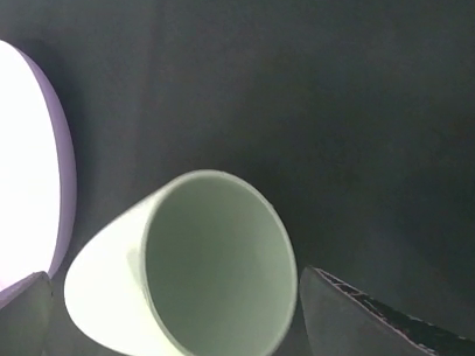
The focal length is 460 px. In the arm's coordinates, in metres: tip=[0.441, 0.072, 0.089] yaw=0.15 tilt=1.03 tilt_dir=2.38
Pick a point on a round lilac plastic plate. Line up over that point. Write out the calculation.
Round lilac plastic plate: pixel (9, 138)
Going straight down, the gripper lands at: (283, 255)
Gap right in the image: about -0.264 m
Gap up in the image: about 0.062 m
Image right, in the arm's axes = (cos(yaw), sin(yaw)) = (cos(0.15), sin(0.15)) = (0.989, 0.149)
Image up, in the arm's axes = (-sin(yaw), cos(yaw)) = (-0.149, 0.989)
Move = gap right * image right + gap up * image up = -0.264 * (0.989, 0.149) + 0.062 * (-0.149, 0.989) = (-0.270, 0.022) m
Target = tip + move = (0.441, 0.072) + (-0.270, 0.022) = (0.171, 0.094) m
Distance to move = sqrt((-0.270)^2 + 0.022^2) = 0.271 m
Lined up before moving (within 0.02 m)? 0.271 >= 0.02, so no
